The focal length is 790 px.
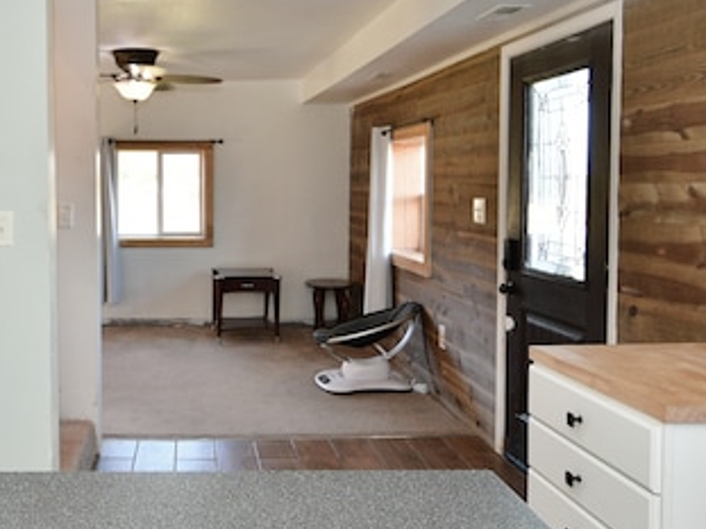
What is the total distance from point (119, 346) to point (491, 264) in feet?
11.3

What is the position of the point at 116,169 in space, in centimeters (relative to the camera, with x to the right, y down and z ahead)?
(-223, -90, 716)

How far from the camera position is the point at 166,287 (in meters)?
7.36

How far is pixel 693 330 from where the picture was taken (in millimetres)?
2710

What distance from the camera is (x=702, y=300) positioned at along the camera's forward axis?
2666 mm

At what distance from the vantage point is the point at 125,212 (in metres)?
7.27

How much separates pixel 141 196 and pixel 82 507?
6473 millimetres

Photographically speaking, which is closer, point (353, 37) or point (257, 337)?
point (353, 37)

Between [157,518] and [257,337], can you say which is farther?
[257,337]

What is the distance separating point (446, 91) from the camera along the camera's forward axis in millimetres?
4916

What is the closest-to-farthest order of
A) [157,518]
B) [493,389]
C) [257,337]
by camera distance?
1. [157,518]
2. [493,389]
3. [257,337]

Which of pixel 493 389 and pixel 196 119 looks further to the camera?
pixel 196 119

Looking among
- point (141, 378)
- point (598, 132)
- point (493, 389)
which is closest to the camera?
point (598, 132)

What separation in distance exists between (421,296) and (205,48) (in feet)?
7.39

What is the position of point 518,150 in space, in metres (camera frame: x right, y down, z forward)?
(0.77, -0.55, 3.94)

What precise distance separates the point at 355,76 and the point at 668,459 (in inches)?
155

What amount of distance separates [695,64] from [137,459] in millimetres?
2889

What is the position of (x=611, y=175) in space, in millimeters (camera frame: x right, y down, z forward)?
(943, -338, 3167)

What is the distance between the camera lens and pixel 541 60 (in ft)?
12.1

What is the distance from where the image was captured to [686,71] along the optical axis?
2.73 metres

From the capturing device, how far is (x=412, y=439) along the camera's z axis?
14.5ft

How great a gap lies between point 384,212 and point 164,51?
6.95 ft

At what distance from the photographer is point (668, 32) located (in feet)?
9.23
